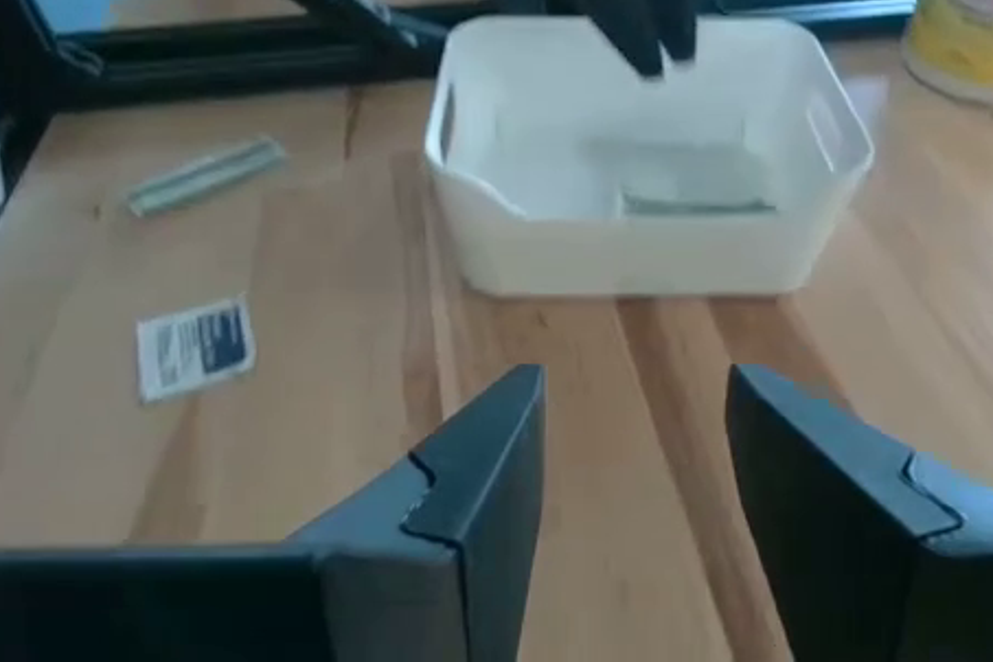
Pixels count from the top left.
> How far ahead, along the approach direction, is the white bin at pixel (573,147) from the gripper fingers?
Around 33.7 centimetres to go.
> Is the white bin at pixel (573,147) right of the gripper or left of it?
Left, as far as I can tell.
